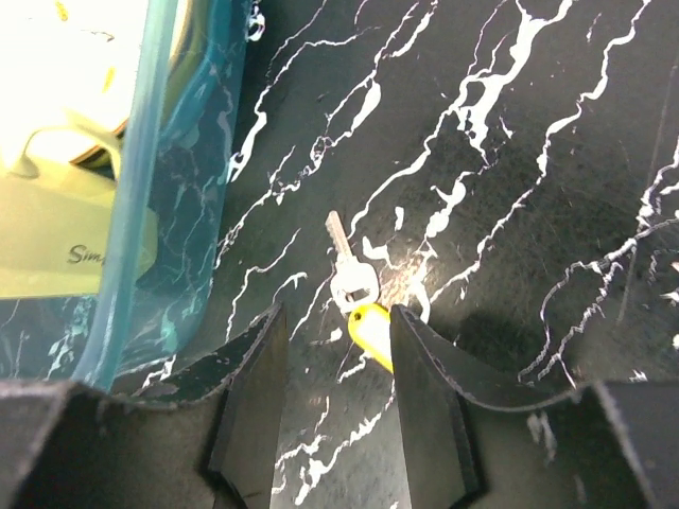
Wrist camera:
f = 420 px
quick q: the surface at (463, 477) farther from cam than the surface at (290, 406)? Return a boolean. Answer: false
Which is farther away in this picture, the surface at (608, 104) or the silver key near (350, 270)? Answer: the silver key near (350, 270)
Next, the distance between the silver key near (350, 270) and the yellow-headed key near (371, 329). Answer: 1.3 inches
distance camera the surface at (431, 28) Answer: 8.2 inches
